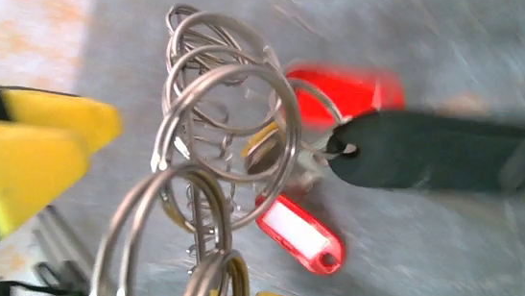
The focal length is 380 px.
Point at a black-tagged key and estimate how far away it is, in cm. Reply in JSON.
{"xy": [426, 153], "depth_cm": 13.4}
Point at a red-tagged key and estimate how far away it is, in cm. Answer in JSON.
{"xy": [285, 222], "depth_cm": 18.6}
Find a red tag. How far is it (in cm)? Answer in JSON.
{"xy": [358, 90], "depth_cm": 17.7}
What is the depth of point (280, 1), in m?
0.230
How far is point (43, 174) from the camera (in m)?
0.126
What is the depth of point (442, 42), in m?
0.150
